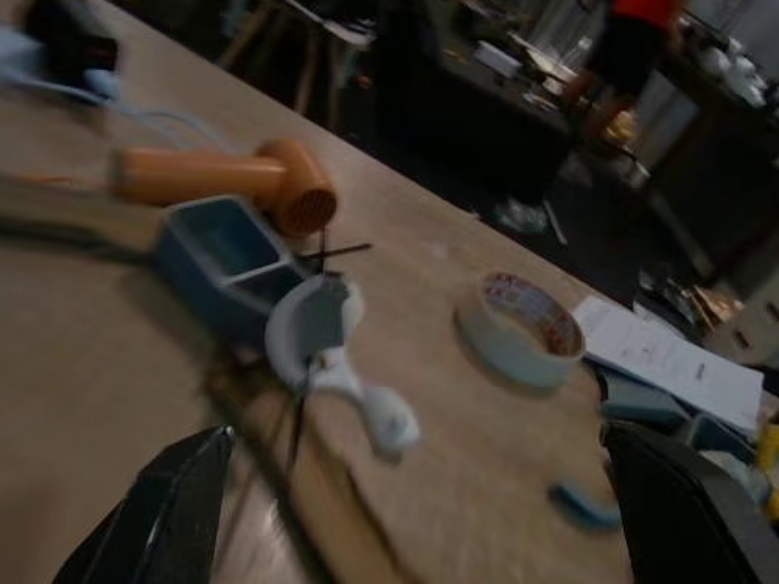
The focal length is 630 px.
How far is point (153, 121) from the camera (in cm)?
50.3
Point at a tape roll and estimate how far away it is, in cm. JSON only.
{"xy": [518, 339], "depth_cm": 42.8}
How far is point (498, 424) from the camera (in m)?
0.398
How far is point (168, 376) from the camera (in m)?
0.317
